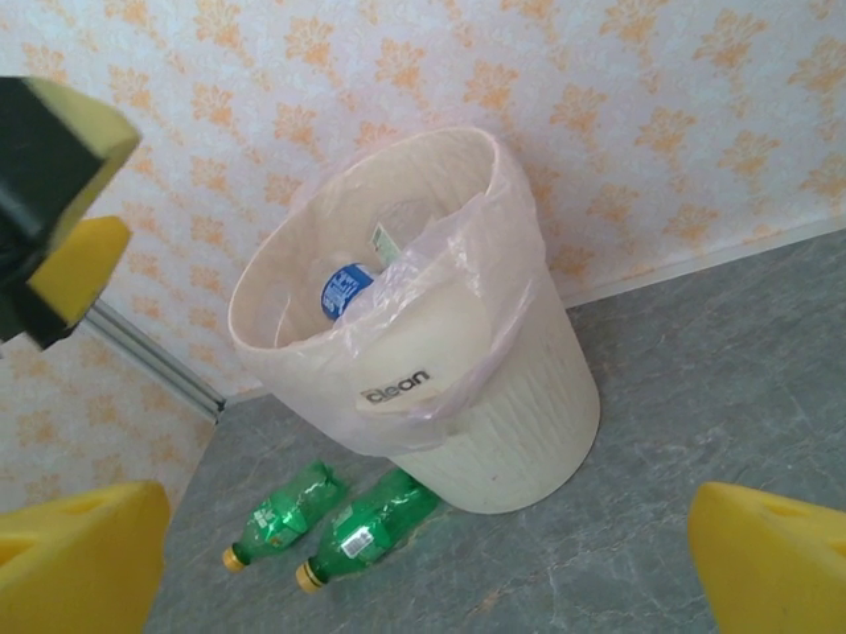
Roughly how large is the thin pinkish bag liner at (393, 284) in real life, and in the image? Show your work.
True size ≈ 24.9 cm
Edge pixels: (300, 413), (498, 141)
Size in the image = √((498 - 300)² + (413 - 141)²) = 336 px
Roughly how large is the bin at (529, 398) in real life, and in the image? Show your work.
True size ≈ 36.7 cm
Edge pixels: (349, 169), (464, 511)
Size in the image = √((464 - 349)² + (511 - 169)²) = 361 px
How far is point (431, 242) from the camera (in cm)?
29.6
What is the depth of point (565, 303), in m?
0.682
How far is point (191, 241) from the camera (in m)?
0.728
